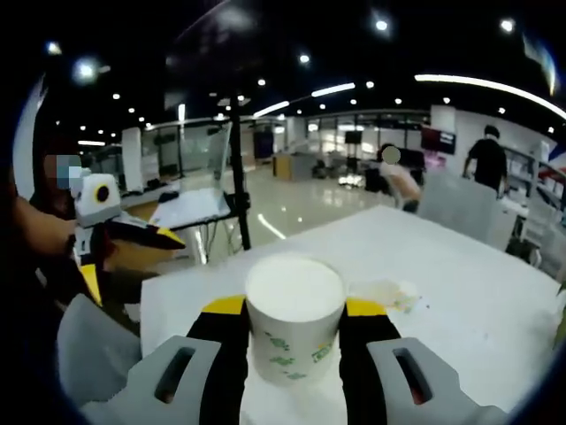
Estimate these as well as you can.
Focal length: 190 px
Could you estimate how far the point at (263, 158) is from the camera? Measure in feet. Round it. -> approximately 19 feet
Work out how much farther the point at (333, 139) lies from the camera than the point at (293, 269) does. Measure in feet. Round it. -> approximately 17 feet
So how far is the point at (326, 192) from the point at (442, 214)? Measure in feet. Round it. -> approximately 12 feet
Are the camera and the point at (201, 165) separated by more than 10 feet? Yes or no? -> yes
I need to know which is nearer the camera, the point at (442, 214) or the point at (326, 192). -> the point at (442, 214)
